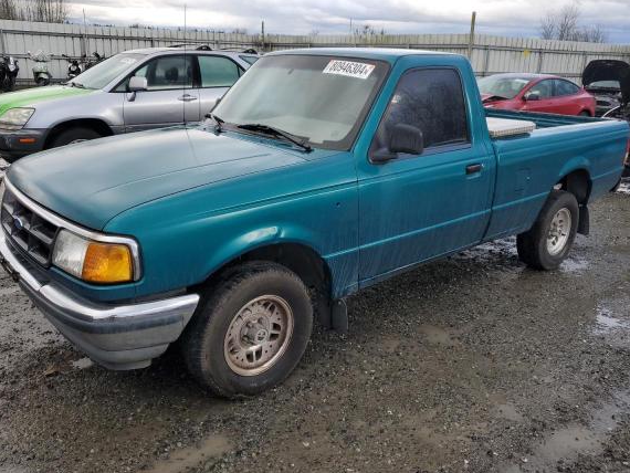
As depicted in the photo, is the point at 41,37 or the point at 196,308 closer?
the point at 196,308

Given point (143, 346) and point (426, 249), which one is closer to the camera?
point (143, 346)

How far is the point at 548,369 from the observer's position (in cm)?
372

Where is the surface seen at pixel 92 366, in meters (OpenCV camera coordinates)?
(-1.37, 0.80, 3.53)

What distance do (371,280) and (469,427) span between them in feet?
3.53

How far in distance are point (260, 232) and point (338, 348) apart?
126 cm

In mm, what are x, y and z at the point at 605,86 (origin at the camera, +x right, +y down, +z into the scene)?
(7688, -3970, 15165)

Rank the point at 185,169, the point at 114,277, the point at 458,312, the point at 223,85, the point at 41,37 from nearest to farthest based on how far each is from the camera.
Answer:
the point at 114,277 < the point at 185,169 < the point at 458,312 < the point at 223,85 < the point at 41,37

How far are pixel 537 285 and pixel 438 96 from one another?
7.04ft

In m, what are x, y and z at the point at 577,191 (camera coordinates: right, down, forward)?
(2.54, -0.43, 5.56)

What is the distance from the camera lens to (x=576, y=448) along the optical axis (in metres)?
2.96

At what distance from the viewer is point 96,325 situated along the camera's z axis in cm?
259

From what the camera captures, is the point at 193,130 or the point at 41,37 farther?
the point at 41,37

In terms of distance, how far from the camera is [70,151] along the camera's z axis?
3.58m

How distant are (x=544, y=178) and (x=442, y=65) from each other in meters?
1.53

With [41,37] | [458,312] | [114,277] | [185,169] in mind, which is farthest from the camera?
[41,37]

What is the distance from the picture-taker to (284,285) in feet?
10.3

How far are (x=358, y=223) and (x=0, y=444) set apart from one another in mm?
2192

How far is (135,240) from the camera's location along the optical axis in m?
2.59

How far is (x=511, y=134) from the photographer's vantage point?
178 inches

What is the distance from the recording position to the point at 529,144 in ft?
15.2

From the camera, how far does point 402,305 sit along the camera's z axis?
15.0 feet

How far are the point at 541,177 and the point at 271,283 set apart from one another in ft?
9.39
